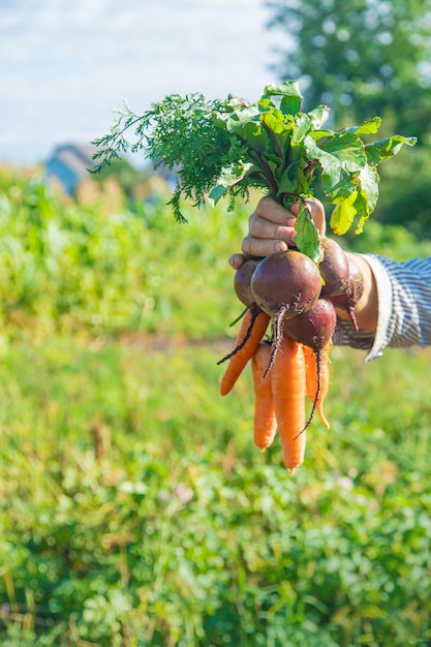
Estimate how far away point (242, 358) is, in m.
2.092
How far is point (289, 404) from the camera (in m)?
2.064
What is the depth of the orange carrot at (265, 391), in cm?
220.5
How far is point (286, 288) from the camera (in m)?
1.741
